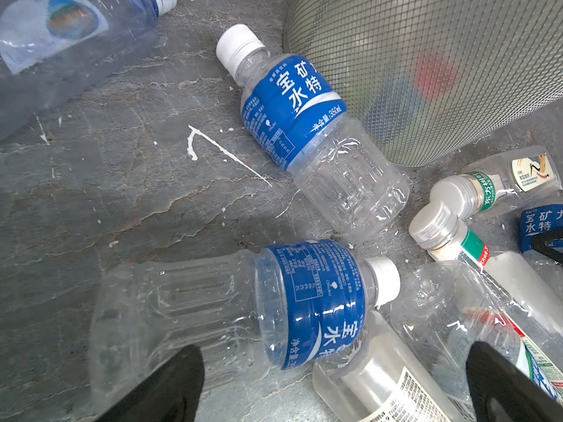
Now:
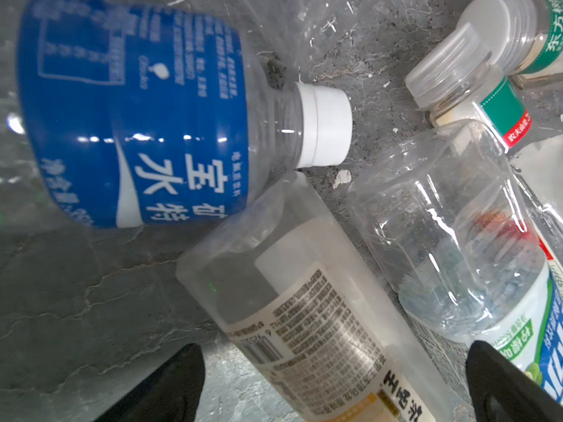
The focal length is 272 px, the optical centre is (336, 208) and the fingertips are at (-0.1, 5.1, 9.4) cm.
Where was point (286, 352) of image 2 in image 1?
out of view
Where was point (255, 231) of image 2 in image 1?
[365, 354]
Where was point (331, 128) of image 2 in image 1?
[390, 282]
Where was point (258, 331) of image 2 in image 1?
[381, 418]
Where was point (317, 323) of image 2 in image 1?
[412, 406]
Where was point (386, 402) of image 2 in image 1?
out of view
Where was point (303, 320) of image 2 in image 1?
[405, 405]
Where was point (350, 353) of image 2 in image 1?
out of view
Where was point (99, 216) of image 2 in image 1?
[299, 362]
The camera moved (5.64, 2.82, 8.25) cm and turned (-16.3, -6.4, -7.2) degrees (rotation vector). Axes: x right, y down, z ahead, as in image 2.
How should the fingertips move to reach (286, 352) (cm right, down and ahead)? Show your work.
In image 1: out of view, so can't triangulate
Depth by eye ≈ 9.0 cm
Right of the camera ≈ -1.7 cm
Down from the camera ≈ 4.5 cm
Offset = (right, down, depth) − fingertips = (-1.7, 4.5, 9.0) − (-0.1, 5.1, 9.4) = (-1.6, -0.6, -0.4) cm
Is that point where the fingertips would close? yes
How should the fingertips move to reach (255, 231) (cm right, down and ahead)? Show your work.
In image 1: (365, 354)
Lens distortion: small
With the camera's turn undone = (365, 354) rotated by (16.3, 6.4, 7.2) degrees = (379, 271)
Disparity in x = 379 − 255 = 124 px
Pixels from centre = 379 − 336 = 43 px
Depth = (focal length × move right − pixels from centre × move ahead) ÷ disparity = (272 × 5.64 − 43 × 8.25) ÷ 124 = (1534.08 − 354.75) ÷ 124 = 1179.33 ÷ 124 = 9.5 cm
Right of the camera = (x − centre x) × depth ÷ focal length = (255 − 336) × 9.5 ÷ 272 = -2.8 cm
Down from the camera = (y − centre y) × depth ÷ focal length = (231 − 208) × 9.5 ÷ 272 = 0.8 cm
Offset = (right, down, depth) − fingertips = (-2.8, 0.8, 9.5) − (-0.1, 5.1, 9.4) = (-2.7, -4.3, 0.1) cm
Is that point where the fingertips would close? no
